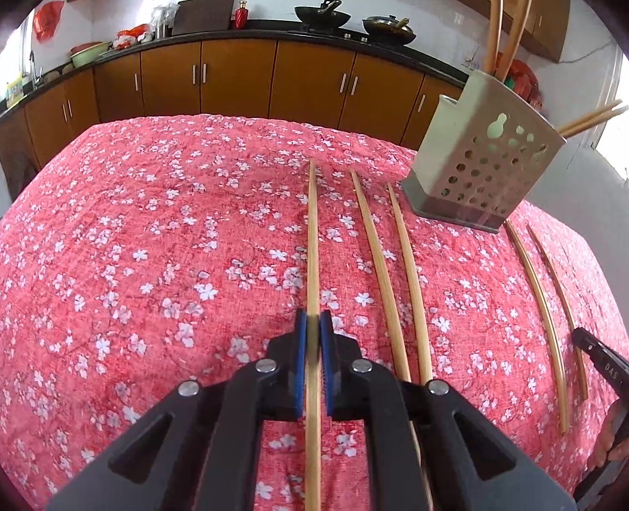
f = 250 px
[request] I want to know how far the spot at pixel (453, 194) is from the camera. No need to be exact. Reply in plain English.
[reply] The spot at pixel (453, 194) is at a depth of 20 cm.
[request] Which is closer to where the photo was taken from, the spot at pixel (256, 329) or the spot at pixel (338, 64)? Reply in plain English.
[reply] Of the spot at pixel (256, 329) and the spot at pixel (338, 64), the lower depth value goes to the spot at pixel (256, 329).
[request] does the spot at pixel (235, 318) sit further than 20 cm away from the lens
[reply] no
